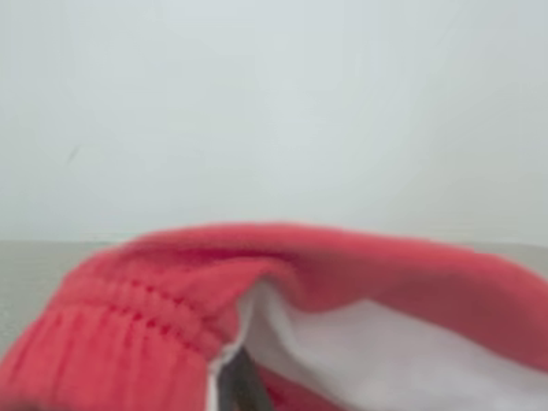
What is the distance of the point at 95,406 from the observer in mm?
71

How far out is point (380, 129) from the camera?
76.6 centimetres

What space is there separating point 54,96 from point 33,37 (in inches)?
1.92

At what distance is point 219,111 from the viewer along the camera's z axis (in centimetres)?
65.4

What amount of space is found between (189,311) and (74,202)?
55.0 cm

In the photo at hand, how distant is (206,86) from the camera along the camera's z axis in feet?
2.09

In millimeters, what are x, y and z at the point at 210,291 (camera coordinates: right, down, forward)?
(-8, 11, 85)

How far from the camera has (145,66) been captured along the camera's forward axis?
59.9 centimetres

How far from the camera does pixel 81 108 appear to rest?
579 mm

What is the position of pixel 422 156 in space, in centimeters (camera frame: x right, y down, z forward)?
(16.4, -5.2, 81.6)

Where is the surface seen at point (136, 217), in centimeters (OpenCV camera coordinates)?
(-13.5, 1.0, 64.3)

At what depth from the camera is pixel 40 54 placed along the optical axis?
21.46 inches

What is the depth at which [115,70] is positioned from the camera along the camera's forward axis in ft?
1.92

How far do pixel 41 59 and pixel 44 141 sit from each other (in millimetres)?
68

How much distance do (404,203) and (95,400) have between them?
0.78 metres

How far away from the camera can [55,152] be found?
1.902 feet
